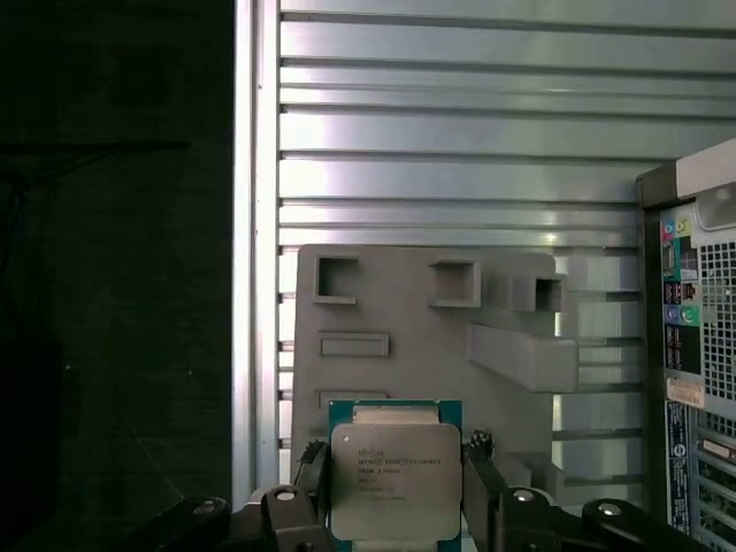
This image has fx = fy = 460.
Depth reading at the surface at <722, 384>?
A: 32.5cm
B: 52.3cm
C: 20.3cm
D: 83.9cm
A: 32.5cm
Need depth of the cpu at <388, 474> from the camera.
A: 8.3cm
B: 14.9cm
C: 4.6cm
B: 14.9cm
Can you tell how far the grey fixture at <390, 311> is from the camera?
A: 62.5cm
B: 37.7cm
B: 37.7cm
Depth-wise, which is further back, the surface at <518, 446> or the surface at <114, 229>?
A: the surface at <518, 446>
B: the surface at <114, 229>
B: the surface at <114, 229>
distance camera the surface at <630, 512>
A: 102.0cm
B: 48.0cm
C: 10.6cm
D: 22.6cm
C: 10.6cm
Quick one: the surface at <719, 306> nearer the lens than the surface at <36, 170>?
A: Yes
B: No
A: Yes
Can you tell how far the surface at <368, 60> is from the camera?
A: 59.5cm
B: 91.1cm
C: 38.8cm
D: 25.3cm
C: 38.8cm
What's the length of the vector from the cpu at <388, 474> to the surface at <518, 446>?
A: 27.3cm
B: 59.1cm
A: 27.3cm
